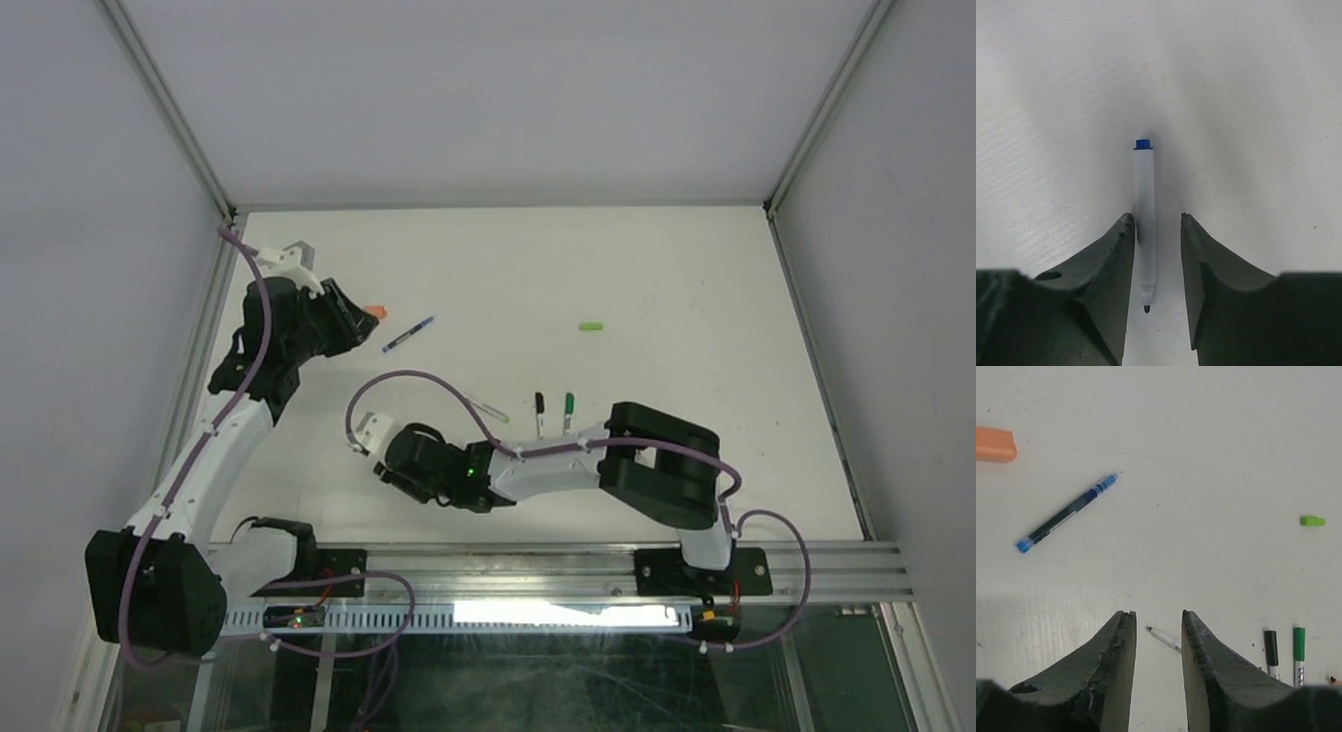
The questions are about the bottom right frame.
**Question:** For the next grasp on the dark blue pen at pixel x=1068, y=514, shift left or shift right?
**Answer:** Left.

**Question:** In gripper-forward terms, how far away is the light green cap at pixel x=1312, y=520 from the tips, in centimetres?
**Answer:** Approximately 29.3 centimetres.

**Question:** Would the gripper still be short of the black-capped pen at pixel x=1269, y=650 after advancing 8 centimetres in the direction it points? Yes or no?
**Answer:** Yes.

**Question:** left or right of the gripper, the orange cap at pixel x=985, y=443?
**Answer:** Left.

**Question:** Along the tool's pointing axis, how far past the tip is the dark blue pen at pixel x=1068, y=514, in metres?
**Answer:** Approximately 0.159 metres.

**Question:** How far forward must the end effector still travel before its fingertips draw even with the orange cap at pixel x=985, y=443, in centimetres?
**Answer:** Approximately 17.1 centimetres.

